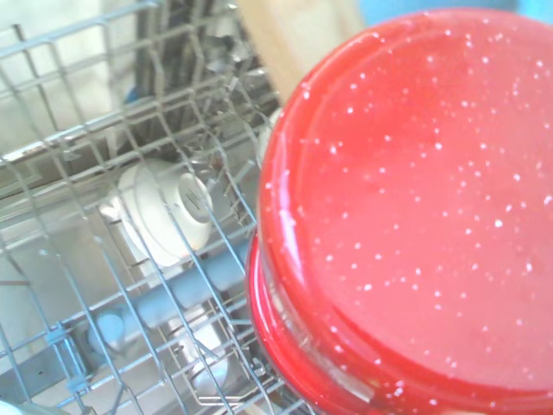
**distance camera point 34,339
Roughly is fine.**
~416 mm

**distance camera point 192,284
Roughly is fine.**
~449 mm

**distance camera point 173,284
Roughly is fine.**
~452 mm

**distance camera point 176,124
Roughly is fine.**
~686 mm

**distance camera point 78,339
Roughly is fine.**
~429 mm

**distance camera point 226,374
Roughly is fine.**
~786 mm

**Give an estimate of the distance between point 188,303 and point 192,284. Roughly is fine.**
~16 mm

